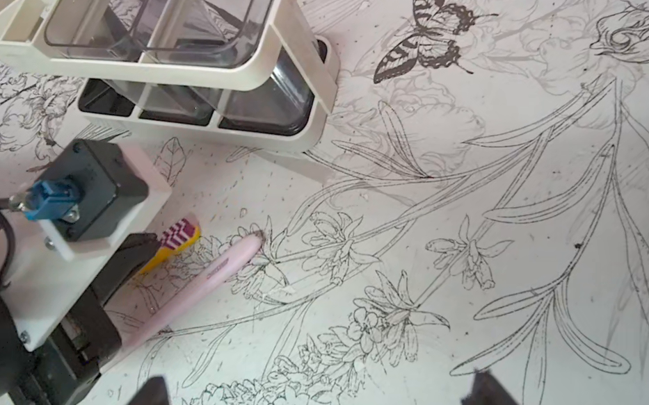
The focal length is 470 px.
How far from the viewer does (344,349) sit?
28.0cm

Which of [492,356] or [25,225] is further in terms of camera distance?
[492,356]

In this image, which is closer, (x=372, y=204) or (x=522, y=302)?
(x=522, y=302)

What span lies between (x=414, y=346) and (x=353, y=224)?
0.245 ft

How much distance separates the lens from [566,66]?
28.5 cm

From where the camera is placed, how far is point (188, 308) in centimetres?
31.6

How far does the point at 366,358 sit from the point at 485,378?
0.16 m

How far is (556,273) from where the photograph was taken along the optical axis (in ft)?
0.84

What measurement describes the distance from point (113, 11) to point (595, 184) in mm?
325

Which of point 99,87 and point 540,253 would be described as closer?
point 540,253

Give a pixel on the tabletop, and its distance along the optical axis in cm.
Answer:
[599, 233], 25.4 cm

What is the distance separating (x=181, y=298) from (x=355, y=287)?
11.5cm

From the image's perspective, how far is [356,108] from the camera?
1.066ft

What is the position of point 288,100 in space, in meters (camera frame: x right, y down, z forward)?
(-0.024, -0.063, 0.299)

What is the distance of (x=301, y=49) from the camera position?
0.900 ft

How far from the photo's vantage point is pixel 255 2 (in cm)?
23.2

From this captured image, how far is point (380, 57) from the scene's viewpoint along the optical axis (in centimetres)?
33.1

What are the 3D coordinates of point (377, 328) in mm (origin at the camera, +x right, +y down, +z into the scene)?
(30, 65, 278)
